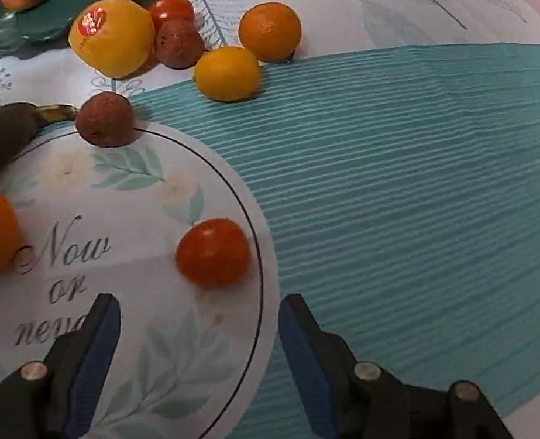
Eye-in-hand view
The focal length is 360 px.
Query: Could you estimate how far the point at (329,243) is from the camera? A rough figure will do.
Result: About 16 cm.
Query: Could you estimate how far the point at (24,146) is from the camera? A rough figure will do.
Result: About 19 cm.
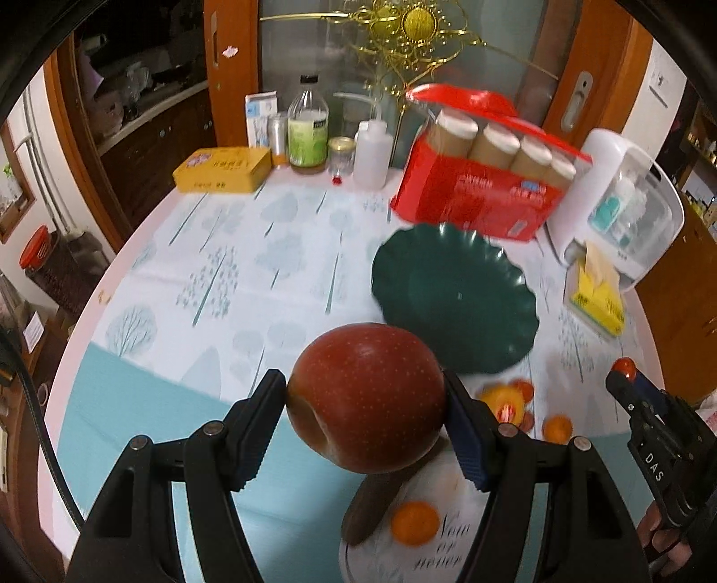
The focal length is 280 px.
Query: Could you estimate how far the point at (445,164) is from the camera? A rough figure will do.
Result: About 32 cm.
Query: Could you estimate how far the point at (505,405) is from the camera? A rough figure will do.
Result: About 23 cm.
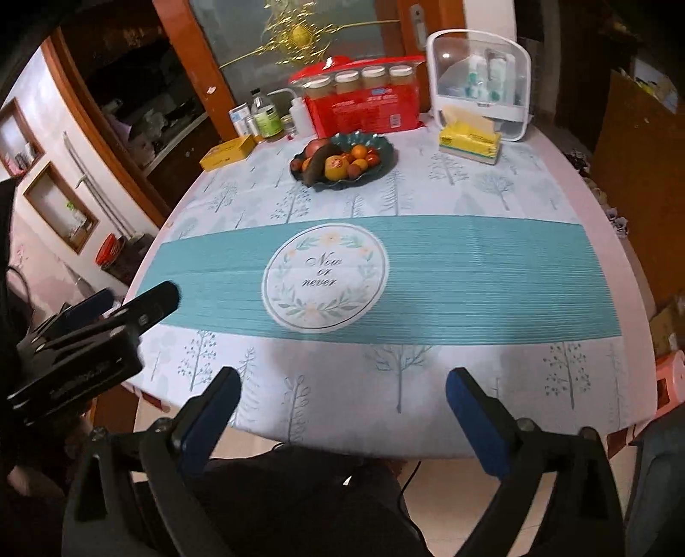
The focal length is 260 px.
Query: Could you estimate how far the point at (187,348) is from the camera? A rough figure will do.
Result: About 39 cm.
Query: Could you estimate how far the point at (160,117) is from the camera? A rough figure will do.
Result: About 118 cm.
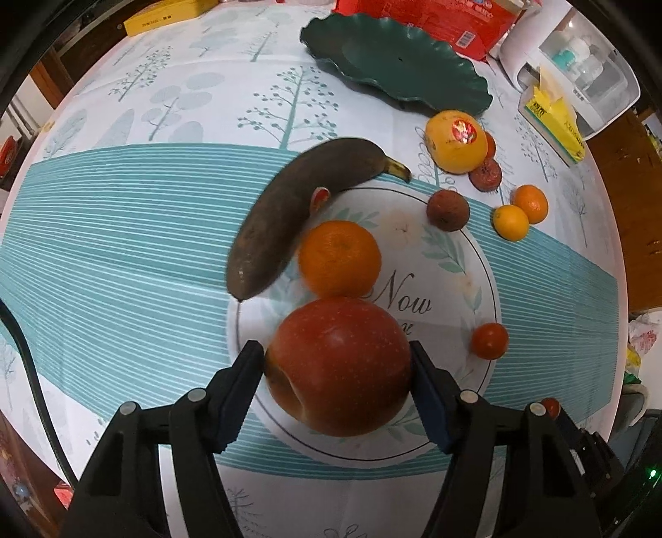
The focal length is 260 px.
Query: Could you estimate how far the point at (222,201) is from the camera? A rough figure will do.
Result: About 16 cm.
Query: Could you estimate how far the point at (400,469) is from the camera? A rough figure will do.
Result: About 14 cm.
